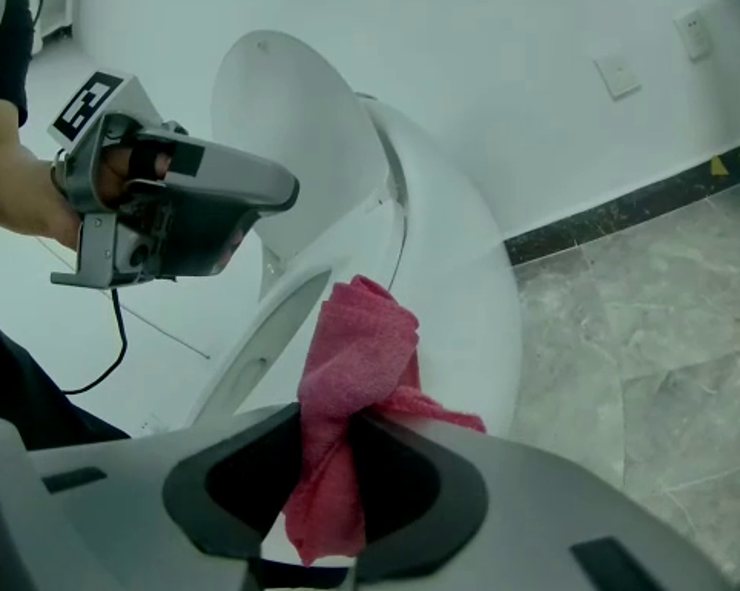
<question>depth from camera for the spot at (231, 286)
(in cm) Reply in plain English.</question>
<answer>It's 75.9 cm away.</answer>
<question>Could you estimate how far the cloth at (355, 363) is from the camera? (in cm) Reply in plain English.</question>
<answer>Roughly 9.6 cm from the viewpoint.</answer>
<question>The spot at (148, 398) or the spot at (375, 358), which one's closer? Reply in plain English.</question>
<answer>The spot at (375, 358) is the nearer one.</answer>
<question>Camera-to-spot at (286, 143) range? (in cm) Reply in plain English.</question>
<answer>Close to 31.5 cm.</answer>
